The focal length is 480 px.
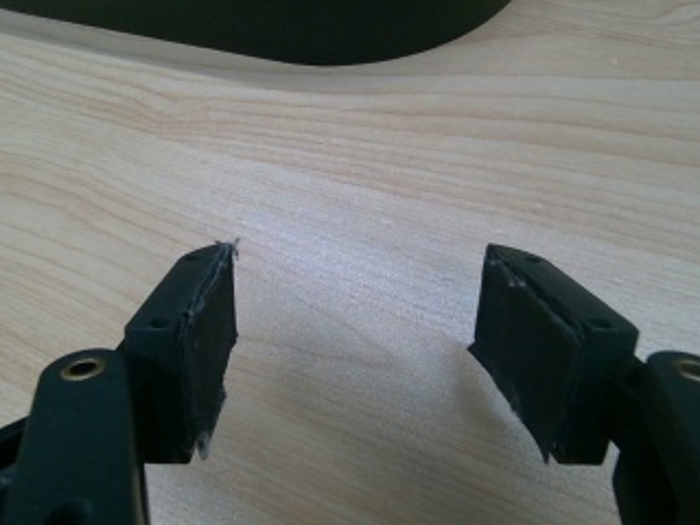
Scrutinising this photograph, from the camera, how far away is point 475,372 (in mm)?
116

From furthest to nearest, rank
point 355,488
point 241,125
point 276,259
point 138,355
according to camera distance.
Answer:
point 241,125 → point 276,259 → point 355,488 → point 138,355

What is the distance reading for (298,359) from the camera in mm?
120

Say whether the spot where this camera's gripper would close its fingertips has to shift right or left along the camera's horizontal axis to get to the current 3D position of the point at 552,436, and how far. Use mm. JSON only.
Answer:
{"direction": "right", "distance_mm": 31}

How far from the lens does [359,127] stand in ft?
0.520

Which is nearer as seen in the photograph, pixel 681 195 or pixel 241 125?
pixel 681 195

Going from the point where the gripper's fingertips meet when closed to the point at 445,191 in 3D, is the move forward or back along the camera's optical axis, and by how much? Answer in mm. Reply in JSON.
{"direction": "forward", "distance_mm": 30}

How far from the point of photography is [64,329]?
0.129 metres

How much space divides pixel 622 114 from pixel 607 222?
0.138 ft

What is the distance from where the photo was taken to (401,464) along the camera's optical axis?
0.107 m

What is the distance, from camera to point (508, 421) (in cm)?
11.0

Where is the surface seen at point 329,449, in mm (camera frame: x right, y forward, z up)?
(-5, 109, -43)

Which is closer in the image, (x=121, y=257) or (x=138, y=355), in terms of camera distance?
(x=138, y=355)

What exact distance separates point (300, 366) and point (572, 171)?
0.317 ft

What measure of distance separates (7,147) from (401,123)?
0.476ft

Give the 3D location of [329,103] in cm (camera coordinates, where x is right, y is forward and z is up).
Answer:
(-0.7, 16.5, 5.5)

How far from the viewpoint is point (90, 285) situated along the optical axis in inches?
5.35

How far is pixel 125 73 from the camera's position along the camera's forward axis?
0.184 metres

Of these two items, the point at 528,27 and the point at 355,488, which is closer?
the point at 355,488

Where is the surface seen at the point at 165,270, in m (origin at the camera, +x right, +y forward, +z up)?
(-0.055, 0.137, -0.002)

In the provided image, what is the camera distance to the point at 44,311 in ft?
0.435

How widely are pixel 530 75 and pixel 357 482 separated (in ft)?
0.458

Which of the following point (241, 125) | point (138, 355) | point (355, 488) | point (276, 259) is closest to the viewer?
point (138, 355)

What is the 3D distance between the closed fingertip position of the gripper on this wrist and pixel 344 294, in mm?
16

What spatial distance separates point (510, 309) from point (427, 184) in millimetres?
65

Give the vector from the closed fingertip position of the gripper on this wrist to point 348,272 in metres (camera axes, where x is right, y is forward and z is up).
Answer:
(-0.002, 0.019, 0.004)
